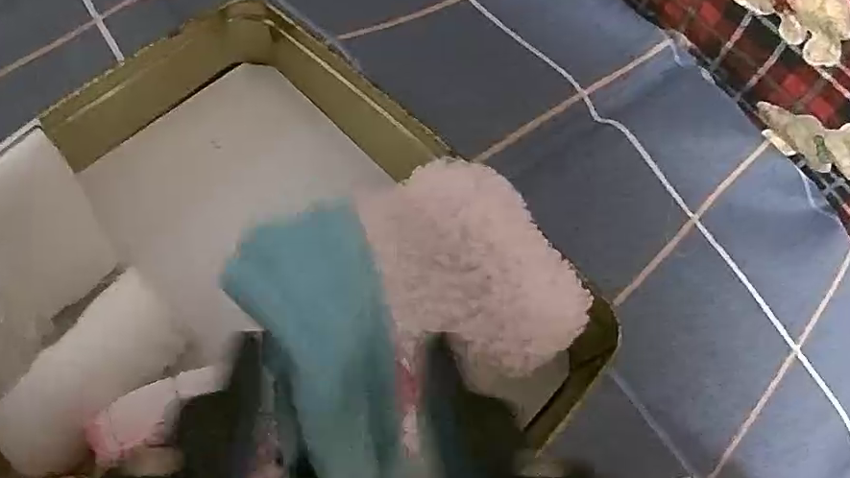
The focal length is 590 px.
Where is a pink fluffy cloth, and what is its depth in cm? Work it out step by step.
Position in the image: (464, 257)
Endpoints: (422, 167), (517, 376)
Span in the image = sqrt((517 - 422)**2 + (376 - 167)**2) = 230 px
Real span ~ 7.2 cm
Depth = focal length * real span / span in the image = 590 * 7.2 / 230 = 18.5 cm
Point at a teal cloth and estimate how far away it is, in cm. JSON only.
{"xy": [303, 274], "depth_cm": 12.2}
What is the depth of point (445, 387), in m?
0.101
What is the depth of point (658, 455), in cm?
20.1
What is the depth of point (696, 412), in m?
0.211
